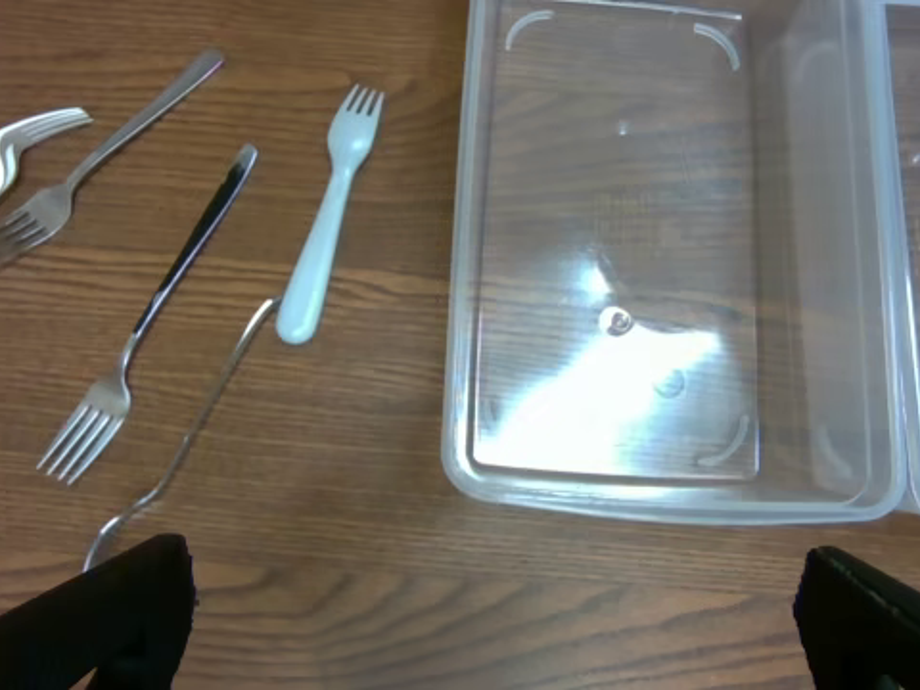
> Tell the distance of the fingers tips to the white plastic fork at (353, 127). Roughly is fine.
Approx. 13 in.
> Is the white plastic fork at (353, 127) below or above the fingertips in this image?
Above.
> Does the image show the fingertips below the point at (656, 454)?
Yes.
